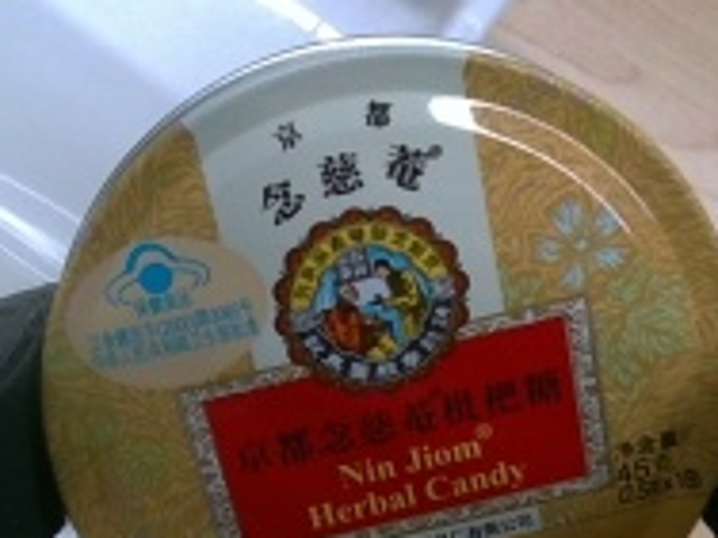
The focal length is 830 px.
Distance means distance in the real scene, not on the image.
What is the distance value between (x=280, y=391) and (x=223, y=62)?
0.636 ft

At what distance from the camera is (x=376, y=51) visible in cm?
6.5

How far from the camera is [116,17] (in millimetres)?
243

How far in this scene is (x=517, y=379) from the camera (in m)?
0.071

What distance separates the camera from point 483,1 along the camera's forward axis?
12.5 centimetres

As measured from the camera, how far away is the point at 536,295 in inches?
2.74

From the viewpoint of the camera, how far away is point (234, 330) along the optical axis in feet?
0.222

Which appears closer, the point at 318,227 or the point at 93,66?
the point at 318,227

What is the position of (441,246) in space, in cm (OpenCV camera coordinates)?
(0.7, -0.2, 6.8)

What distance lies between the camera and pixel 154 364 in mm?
68

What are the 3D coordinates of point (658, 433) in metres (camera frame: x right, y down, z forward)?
(0.026, 0.014, 0.074)

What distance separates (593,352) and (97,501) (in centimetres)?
4.4

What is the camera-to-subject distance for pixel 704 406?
74 mm

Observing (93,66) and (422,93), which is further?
(93,66)

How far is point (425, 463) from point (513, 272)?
0.018m

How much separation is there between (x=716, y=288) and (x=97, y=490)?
56mm

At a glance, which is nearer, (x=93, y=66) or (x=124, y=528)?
(x=124, y=528)

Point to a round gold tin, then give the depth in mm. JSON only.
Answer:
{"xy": [387, 368], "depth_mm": 70}
